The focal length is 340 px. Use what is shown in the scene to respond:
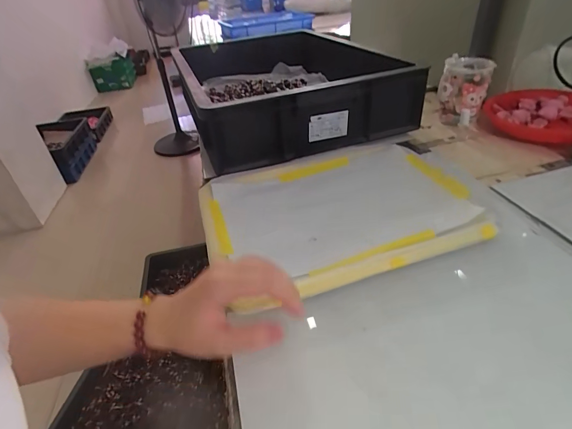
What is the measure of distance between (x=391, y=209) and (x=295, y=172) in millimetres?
169

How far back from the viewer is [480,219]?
1.353 feet

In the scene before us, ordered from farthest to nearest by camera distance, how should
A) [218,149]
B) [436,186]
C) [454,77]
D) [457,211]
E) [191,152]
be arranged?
[191,152] > [454,77] > [218,149] > [436,186] > [457,211]

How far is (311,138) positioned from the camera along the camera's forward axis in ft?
1.965

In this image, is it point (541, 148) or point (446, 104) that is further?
point (446, 104)

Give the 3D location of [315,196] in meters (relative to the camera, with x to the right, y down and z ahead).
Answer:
(0.044, -0.026, 0.506)

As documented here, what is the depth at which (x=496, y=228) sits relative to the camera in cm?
40.1

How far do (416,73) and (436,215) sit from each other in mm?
302

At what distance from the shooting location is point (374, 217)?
1.498 ft

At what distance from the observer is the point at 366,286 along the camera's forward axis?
357 mm

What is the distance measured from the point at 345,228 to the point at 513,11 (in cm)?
59.0

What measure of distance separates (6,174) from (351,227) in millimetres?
1936

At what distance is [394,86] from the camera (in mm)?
593

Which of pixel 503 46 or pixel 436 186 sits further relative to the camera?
pixel 503 46

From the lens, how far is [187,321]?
11.04 inches

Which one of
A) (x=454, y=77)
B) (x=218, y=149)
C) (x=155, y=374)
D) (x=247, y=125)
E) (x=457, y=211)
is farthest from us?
(x=155, y=374)

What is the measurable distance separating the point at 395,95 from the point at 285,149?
8.57 inches

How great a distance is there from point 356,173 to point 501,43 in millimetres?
454

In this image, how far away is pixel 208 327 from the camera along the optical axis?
0.892 feet

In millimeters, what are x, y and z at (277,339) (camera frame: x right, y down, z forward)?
(-6, 97, 269)

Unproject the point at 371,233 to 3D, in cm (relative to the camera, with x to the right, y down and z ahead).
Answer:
(10.8, 2.3, 43.5)

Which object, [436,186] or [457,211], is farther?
[436,186]

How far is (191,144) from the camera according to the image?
7.828 feet
